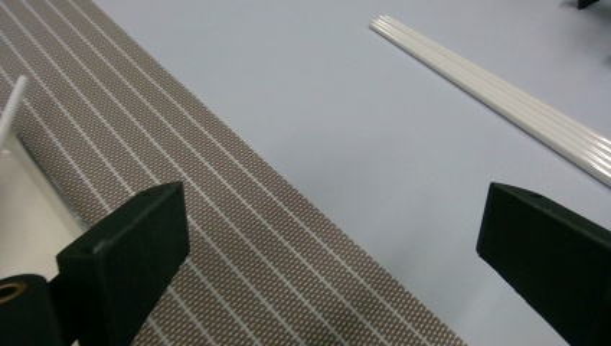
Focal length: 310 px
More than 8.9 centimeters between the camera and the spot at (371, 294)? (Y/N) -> Y
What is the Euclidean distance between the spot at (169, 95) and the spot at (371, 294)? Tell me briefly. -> About 16.4 centimeters, straight-line.
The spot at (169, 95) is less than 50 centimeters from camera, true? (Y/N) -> Y
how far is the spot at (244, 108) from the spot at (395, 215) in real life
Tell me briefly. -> Around 11.1 centimeters, point to point.
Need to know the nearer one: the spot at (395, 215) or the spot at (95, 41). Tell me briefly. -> The spot at (395, 215) is closer.
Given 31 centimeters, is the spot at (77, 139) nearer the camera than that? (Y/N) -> Y
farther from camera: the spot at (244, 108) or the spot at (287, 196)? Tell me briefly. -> the spot at (244, 108)
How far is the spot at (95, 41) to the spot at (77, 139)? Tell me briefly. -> Roughly 8.7 centimeters in a straight line.
